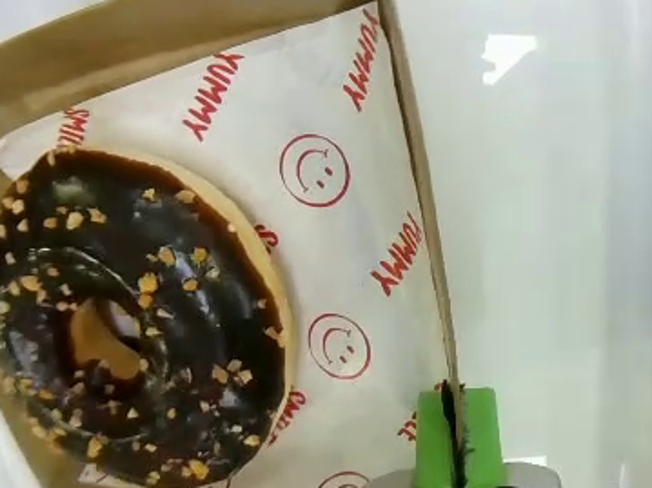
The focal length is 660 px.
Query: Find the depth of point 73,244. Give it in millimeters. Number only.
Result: 154
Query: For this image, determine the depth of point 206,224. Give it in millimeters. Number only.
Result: 149
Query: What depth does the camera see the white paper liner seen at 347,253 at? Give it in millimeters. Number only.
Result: 166
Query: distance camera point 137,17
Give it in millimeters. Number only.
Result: 149
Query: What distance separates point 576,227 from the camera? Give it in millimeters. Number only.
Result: 156
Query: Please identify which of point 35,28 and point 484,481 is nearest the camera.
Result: point 484,481
